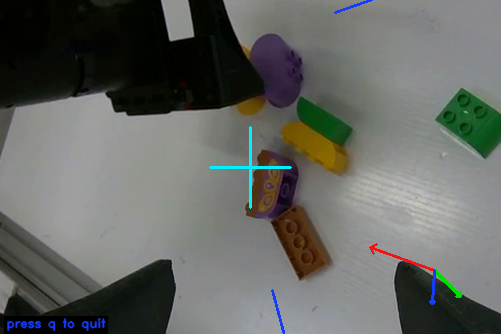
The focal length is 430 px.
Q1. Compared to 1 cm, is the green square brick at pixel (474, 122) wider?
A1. yes

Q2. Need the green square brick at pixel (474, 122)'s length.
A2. around 5.0 cm

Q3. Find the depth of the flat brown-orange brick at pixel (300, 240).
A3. around 39.7 cm

